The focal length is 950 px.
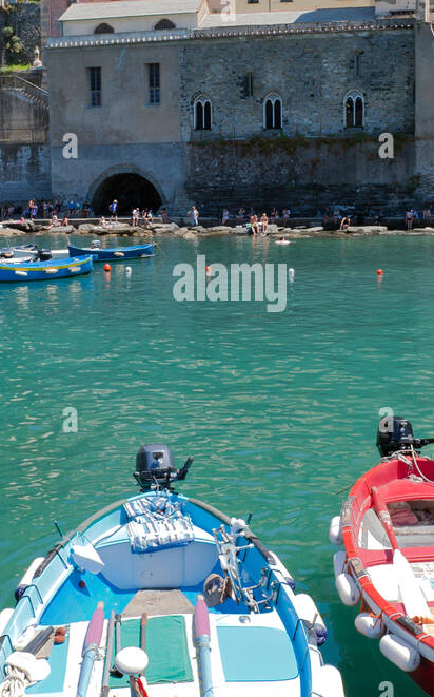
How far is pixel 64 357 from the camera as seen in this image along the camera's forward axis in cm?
1997

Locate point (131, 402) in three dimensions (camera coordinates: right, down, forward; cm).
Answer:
(-144, 90, 1591)

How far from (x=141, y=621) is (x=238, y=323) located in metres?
16.9

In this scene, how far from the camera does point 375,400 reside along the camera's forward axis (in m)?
15.6

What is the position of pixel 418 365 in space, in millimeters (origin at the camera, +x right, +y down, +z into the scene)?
(3876, 322, 18113)

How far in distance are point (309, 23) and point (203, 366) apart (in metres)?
35.1

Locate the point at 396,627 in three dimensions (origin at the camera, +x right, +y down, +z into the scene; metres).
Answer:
(1.26, 1.96, 6.67)

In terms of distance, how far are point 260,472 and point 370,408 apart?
3.68 m

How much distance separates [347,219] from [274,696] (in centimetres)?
4337

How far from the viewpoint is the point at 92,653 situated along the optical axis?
632cm

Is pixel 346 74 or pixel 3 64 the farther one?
pixel 3 64

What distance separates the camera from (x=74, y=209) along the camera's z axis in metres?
51.6

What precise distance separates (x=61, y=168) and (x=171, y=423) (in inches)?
1560

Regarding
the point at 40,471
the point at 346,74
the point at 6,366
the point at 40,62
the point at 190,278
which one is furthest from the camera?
the point at 40,62

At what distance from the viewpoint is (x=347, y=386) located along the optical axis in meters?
16.6

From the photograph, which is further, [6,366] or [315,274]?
[315,274]

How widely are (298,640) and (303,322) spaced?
55.8ft

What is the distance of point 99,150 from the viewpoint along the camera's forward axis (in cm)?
5117

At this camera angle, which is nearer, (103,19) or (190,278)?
(190,278)

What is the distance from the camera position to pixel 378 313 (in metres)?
24.2

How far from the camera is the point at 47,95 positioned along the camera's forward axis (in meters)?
51.4

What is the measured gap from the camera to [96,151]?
5121 cm

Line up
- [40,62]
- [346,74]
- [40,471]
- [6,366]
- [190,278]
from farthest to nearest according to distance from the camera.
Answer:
[40,62] > [346,74] > [190,278] > [6,366] > [40,471]
